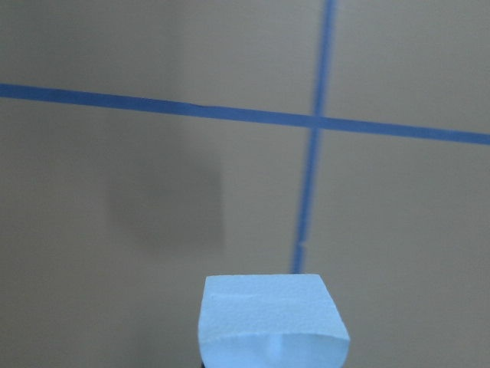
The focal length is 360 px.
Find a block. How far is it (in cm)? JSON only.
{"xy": [254, 329], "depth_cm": 13.8}
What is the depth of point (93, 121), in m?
0.273
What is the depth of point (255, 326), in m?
0.139
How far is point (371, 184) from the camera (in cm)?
30.7
